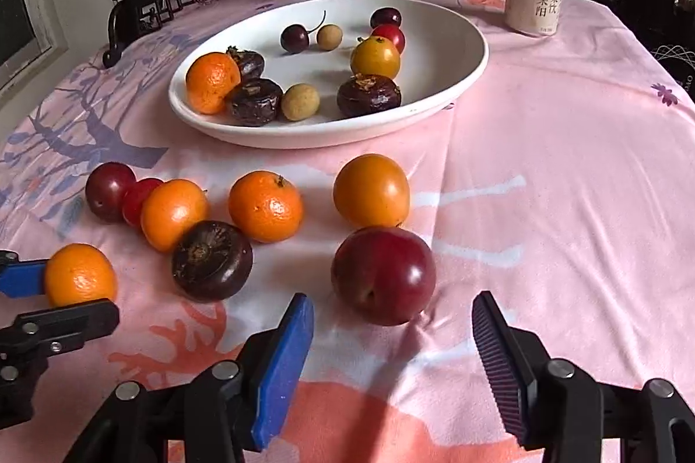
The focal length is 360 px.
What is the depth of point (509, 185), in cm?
19.5
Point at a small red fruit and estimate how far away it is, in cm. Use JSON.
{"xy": [142, 188], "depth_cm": 17.0}
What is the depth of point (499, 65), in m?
0.289
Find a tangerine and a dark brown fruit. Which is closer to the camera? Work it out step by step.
Tangerine: at (265, 206), depth ≈ 15.5 cm
Dark brown fruit: at (365, 93), depth ≈ 21.4 cm
Compare the depths: 15.5 < 21.4
Closer to the camera: tangerine
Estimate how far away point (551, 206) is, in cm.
18.4
